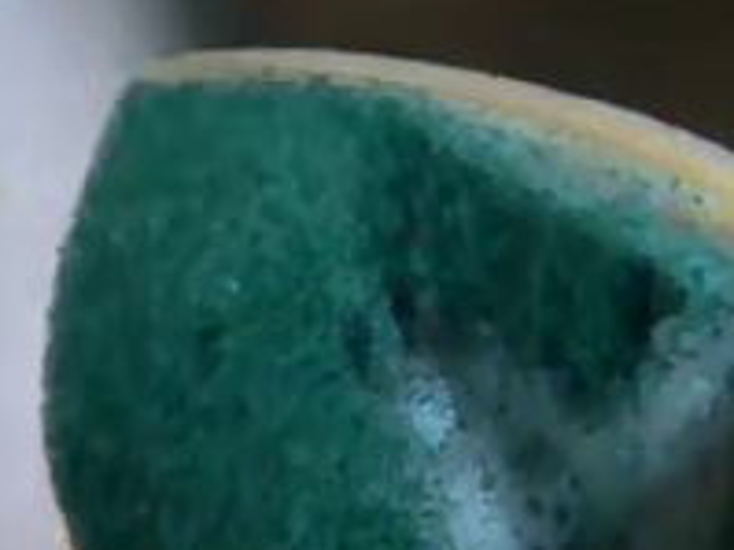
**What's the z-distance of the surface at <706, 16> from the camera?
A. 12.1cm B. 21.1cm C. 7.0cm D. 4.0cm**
B. 21.1cm

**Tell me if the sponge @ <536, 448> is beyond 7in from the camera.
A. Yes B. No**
B. No

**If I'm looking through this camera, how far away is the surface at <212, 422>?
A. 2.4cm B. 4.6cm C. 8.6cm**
C. 8.6cm

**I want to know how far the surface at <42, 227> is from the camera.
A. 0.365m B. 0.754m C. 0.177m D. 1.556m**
C. 0.177m

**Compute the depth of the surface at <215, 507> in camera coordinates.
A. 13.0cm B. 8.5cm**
B. 8.5cm

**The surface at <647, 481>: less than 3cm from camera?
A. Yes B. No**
B. No

